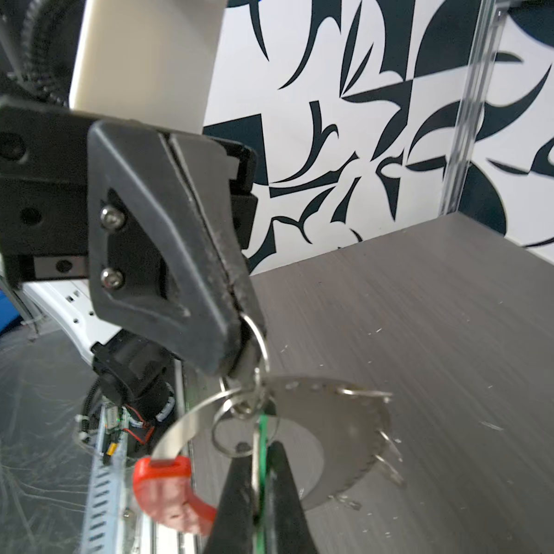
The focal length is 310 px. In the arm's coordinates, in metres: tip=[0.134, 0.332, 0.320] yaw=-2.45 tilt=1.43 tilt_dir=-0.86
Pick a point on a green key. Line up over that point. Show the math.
Green key: at (263, 459)
Spot straight below the gripper: (254, 457)
Gap right in the picture ≈ 0.003 m
Gap up in the picture ≈ -0.007 m
Picture right, in the arm's axes = (cos(yaw), sin(yaw)) = (cos(-2.45), sin(-2.45)) = (-0.770, -0.638)
Picture up, in the arm's axes = (-sin(yaw), cos(yaw)) = (0.638, -0.770)
Move = gap right × picture right + gap up × picture up = 0.003 × (-0.770, -0.638) + (-0.007) × (0.638, -0.770) = (-0.007, 0.003) m
Target = tip + move = (0.134, 0.332) + (-0.007, 0.003) = (0.127, 0.335) m
Distance to move = √((-0.007)² + 0.003²) = 0.008 m
Lined up before moving (within 0.02 m)? 0.008 < 0.02, so yes
